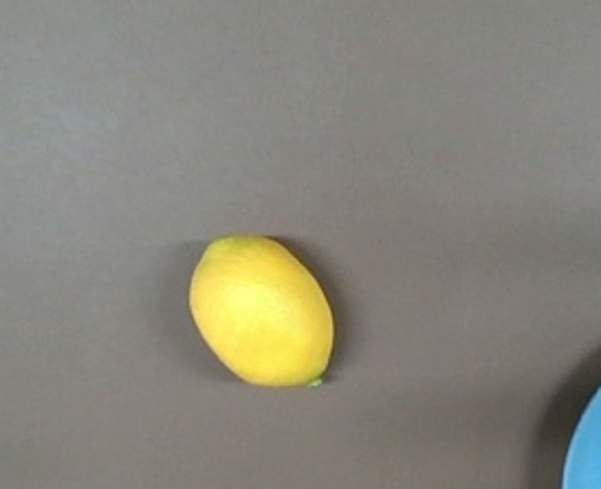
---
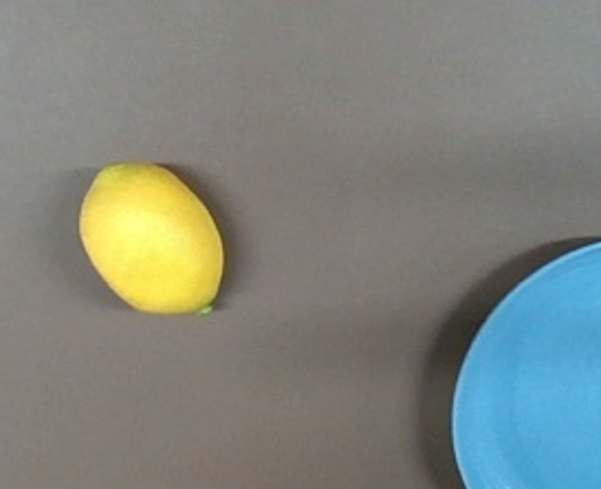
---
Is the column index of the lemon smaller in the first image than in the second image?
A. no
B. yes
A
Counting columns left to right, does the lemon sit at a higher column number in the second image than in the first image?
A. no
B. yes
A
